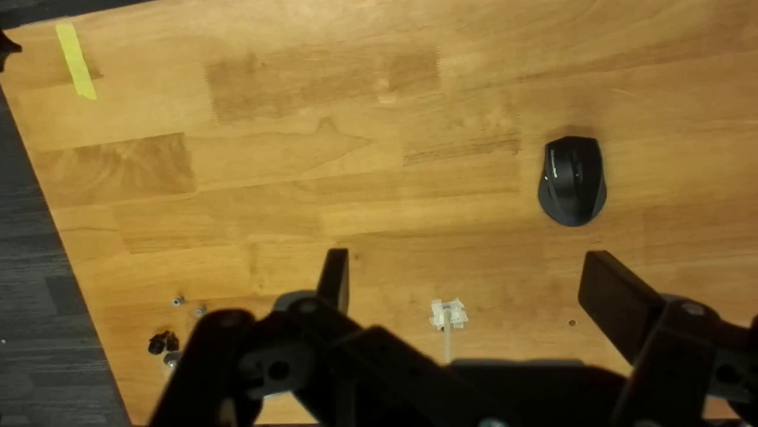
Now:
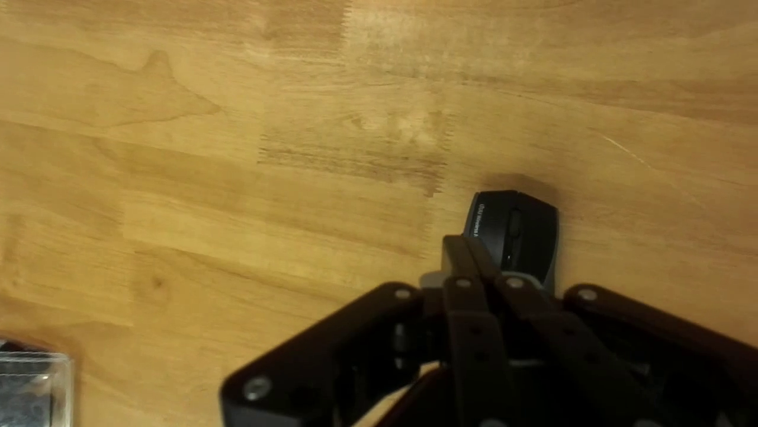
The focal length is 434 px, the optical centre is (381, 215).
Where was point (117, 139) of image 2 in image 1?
[309, 178]
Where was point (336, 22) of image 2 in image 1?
[433, 69]
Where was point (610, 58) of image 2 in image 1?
[604, 43]
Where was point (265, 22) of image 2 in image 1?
[388, 81]
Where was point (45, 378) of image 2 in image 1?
hidden
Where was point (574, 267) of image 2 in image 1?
[614, 169]
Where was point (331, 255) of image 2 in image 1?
[463, 206]
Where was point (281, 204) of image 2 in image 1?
[424, 186]
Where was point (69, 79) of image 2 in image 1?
[269, 150]
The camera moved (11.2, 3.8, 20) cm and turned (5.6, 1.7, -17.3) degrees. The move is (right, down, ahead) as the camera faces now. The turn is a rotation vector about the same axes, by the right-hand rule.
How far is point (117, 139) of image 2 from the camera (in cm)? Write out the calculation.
Match in image 1: (309, 178)
Lens distortion: small
Without the rotation = (309, 178) rotated by (-5.6, -1.7, 17.3) degrees = (304, 198)
Parallax in x = 304 - 117 = 187 px
Pixels from centre = 304 - 381 = -77 px
Depth = (focal length * move right - pixels from centre * move ahead) / parallax = (434 * 11.2 - (-77) * 20) / 187 = (4860.8 - (-1540)) / 187 = 6400.8 / 187 = 34.2 cm
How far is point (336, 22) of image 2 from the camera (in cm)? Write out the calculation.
Match in image 1: (433, 69)
Lens distortion: small
Without the rotation = (433, 69) rotated by (-5.6, -1.7, 17.3) degrees = (453, 134)
Parallax in x = 453 - 336 = 117 px
Pixels from centre = 453 - 381 = 72 px
Depth = (focal length * move right - pixels from centre * move ahead) / parallax = (434 * 11.2 - 72 * 20) / 117 = (4860.8 - 1440) / 117 = 3420.8 / 117 = 29.2 cm
